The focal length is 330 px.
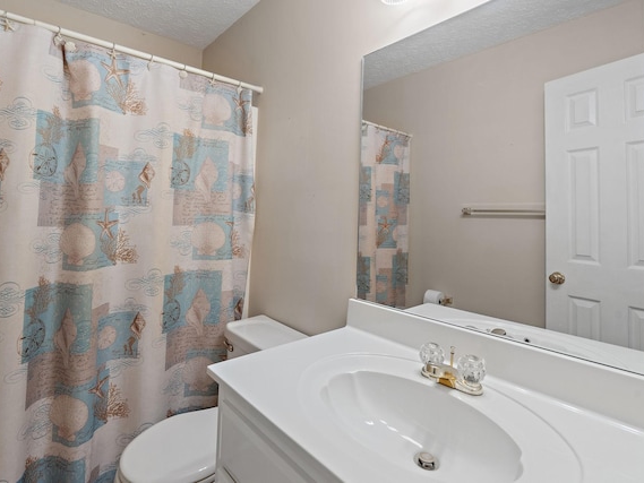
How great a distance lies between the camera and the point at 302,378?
75 centimetres

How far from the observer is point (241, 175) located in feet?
5.25

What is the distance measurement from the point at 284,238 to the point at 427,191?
69 centimetres

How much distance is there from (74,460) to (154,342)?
468 millimetres

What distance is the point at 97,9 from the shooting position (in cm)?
178

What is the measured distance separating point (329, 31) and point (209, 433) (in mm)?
1585

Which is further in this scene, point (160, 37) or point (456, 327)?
point (160, 37)

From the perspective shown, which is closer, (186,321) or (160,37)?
(186,321)

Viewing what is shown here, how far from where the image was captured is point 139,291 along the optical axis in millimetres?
1348

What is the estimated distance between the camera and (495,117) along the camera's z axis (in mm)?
894

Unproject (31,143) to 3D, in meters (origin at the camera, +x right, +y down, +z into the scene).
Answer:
(-1.00, -0.34, 1.10)

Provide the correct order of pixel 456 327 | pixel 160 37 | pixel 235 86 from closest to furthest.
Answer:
pixel 456 327, pixel 235 86, pixel 160 37

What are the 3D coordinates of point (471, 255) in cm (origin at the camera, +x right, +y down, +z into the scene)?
(43, 4, 95)

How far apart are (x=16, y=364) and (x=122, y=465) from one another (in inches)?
19.9

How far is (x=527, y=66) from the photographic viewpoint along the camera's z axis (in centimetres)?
84

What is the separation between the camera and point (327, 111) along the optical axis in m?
1.29

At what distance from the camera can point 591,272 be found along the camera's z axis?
752mm

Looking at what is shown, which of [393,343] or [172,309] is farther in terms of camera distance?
[172,309]

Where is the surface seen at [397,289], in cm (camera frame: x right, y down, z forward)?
(25, 16, 109)

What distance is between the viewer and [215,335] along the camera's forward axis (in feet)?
5.04

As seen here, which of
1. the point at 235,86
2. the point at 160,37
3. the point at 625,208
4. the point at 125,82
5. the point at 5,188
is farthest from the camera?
the point at 160,37

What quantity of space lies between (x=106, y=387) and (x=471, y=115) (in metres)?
1.62

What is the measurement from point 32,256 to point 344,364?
1.14m
